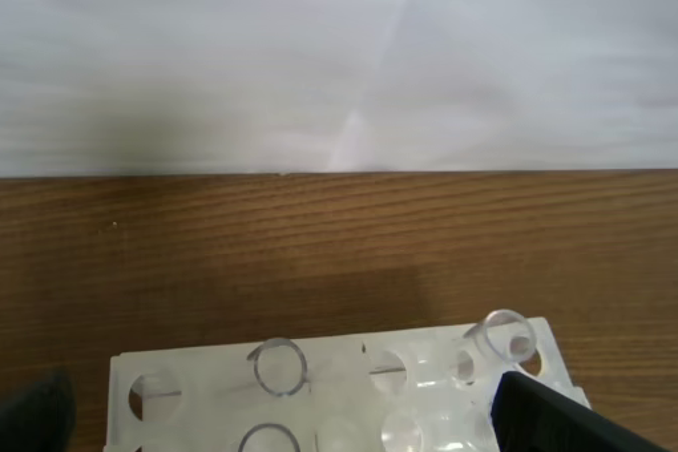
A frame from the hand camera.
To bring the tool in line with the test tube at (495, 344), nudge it right.
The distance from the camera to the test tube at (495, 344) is 13.9 centimetres.
